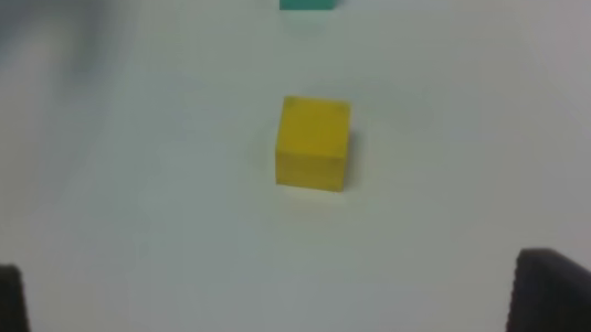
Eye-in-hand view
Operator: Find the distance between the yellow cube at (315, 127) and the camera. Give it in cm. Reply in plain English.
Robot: The camera is separated from the yellow cube at (315, 127) by 37.6cm.
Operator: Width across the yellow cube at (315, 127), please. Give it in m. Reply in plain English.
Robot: The yellow cube at (315, 127) measures 0.038m across.
